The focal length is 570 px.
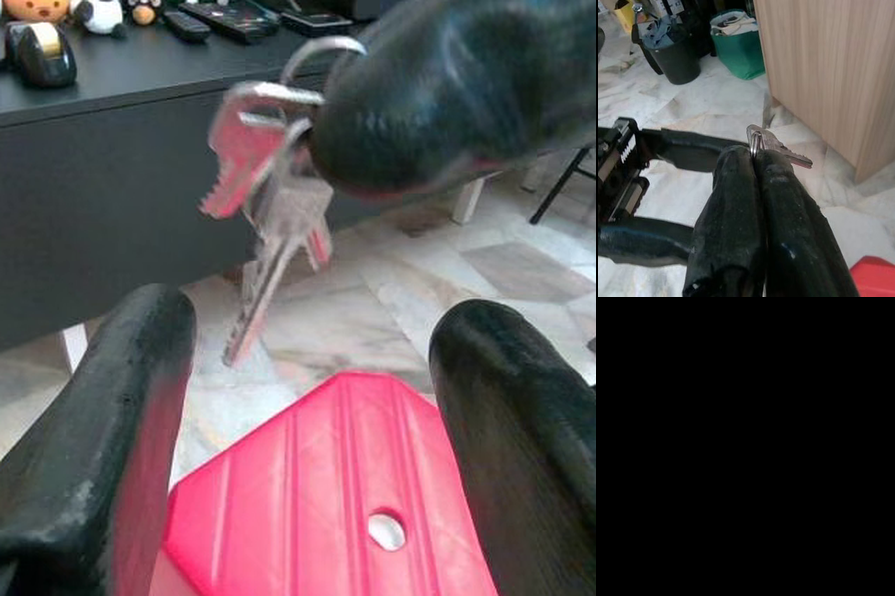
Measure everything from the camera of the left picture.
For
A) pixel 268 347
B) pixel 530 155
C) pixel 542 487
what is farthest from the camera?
pixel 268 347

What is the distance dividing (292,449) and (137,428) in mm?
410

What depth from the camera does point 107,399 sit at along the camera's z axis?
0.065 meters

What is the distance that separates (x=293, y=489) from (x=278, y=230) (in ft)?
1.153

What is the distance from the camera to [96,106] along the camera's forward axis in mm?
686

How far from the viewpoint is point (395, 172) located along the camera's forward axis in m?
0.087

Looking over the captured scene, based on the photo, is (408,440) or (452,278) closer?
(408,440)

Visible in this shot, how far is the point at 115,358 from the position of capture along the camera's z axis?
0.073 m

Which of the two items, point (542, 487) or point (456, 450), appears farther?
point (456, 450)

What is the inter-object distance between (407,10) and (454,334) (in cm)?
5.3

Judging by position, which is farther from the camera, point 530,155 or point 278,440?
point 278,440

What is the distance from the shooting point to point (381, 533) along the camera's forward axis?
412mm

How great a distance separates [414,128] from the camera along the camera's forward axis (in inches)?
3.30

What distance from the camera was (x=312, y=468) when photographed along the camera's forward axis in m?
0.446

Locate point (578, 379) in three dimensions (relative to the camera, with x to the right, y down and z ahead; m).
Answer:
(0.037, 0.011, 0.075)

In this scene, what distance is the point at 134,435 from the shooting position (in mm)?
63

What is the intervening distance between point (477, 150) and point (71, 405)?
6.9cm

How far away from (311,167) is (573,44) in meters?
0.042

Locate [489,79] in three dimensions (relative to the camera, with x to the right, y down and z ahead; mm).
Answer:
(28, -32, 84)

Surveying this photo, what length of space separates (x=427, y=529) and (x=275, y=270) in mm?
349

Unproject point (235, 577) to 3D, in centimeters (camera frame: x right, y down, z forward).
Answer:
(-4.1, 18.6, 37.0)

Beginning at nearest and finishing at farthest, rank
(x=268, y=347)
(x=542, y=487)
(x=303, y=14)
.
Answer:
(x=542, y=487) → (x=303, y=14) → (x=268, y=347)

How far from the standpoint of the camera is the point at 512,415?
0.246ft
